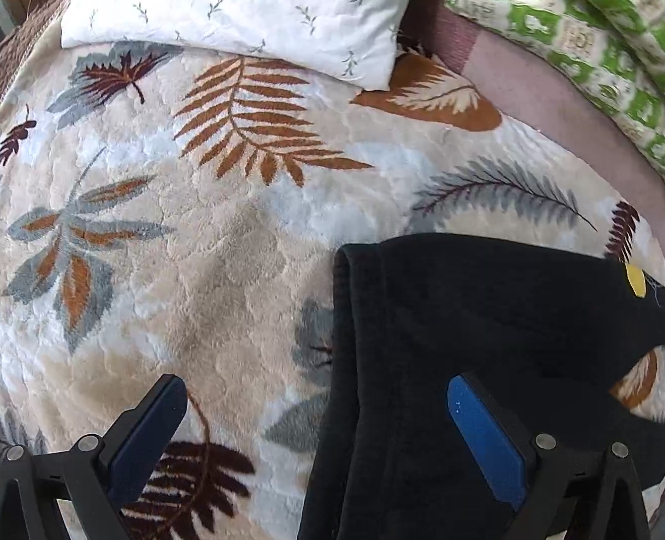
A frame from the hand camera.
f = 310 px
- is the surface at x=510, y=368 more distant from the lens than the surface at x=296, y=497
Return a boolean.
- True
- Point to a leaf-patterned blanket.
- x=211, y=256
